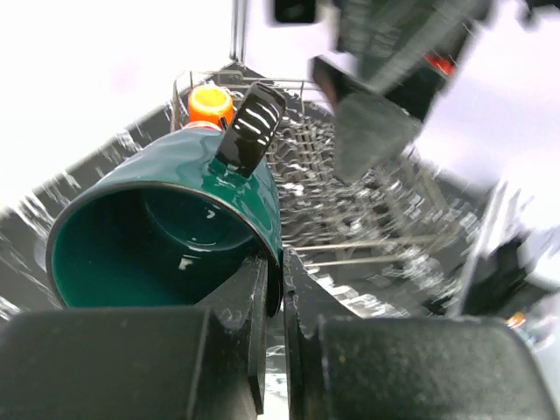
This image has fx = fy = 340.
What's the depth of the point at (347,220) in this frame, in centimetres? It's 64.3 centimetres away.
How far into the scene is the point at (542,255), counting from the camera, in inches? I'd estimate 17.4 inches.
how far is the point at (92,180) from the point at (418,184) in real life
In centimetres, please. Around 64.6 centimetres, point to point.
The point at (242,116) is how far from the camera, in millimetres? Estimated at 109 millimetres.
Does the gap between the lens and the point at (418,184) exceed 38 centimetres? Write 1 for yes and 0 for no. 1
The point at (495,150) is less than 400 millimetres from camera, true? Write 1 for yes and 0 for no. 0
